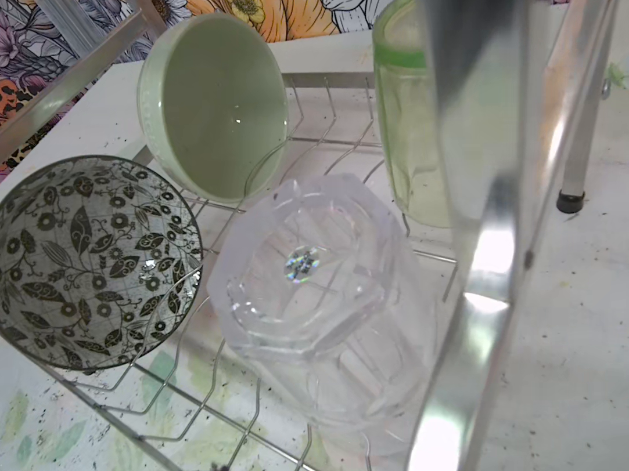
<question>How far back from the lens is pixel (154, 144) (cm)?</question>
<answer>26.1 cm</answer>
<question>Find the real distance, not the image one, between pixel (539, 348) and pixel (92, 397). Use cm.</question>
<answer>32.8 cm</answer>
<question>Estimate depth: pixel (539, 348). Use cm.</question>
<answer>21.1 cm</answer>
<question>Is pixel (579, 408) more than 40 cm from where the picture was taken? Return a boolean.</question>
<answer>False</answer>
<question>What's the range from the camera to pixel (166, 223) (cm)?</question>
<answer>27.5 cm</answer>
<question>Which is closer: pixel (165, 301), pixel (70, 399)?</question>
<answer>Pixel (165, 301)</answer>
<question>Can you estimate how far pixel (154, 144) is from pixel (165, 301) (cm)?</question>
<answer>9.5 cm</answer>
<question>Please report the distance between the lens and pixel (92, 397). Use cm.</question>
<answer>31.5 cm</answer>
